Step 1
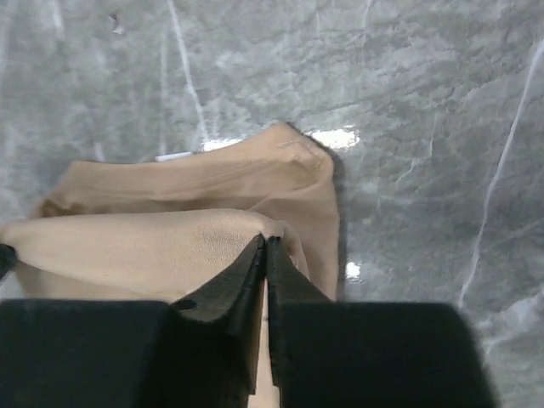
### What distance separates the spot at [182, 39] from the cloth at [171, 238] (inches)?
Approximately 4.9 inches

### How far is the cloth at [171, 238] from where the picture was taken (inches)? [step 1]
Approximately 7.2 inches

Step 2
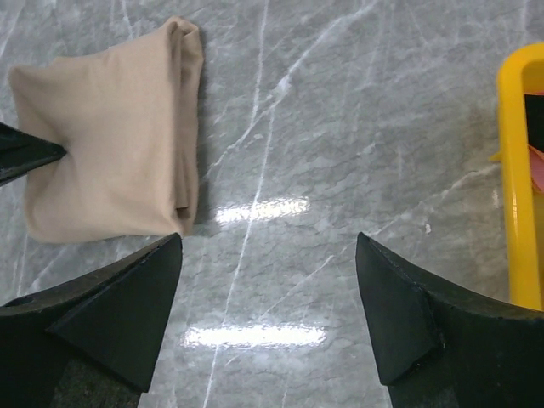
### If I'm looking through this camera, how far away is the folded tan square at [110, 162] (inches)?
Approximately 13.6 inches

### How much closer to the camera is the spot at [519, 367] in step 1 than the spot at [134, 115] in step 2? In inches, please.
6.8 inches

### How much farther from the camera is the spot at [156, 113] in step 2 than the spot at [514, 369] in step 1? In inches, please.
6.3 inches

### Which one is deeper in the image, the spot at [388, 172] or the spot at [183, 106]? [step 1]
The spot at [183, 106]

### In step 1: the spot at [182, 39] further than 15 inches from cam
Nope

